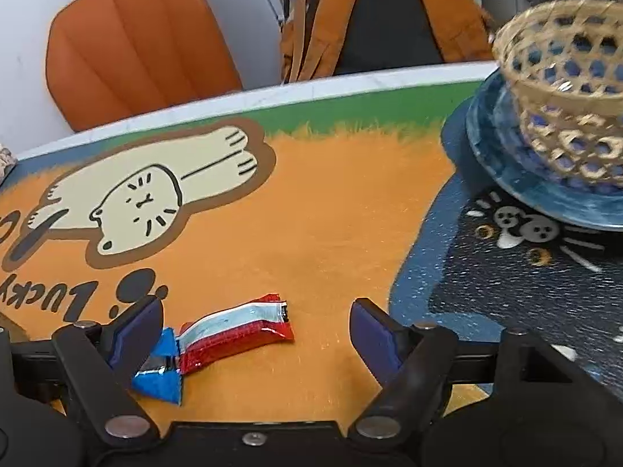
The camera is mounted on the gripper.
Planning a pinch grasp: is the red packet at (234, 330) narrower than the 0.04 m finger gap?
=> yes
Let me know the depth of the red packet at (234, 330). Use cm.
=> roughly 22.1 cm
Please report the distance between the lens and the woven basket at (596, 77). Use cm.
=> roughly 20.4 cm
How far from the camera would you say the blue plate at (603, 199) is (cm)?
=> roughly 15.7 cm
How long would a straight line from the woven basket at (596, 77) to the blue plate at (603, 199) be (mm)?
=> roughly 108 mm
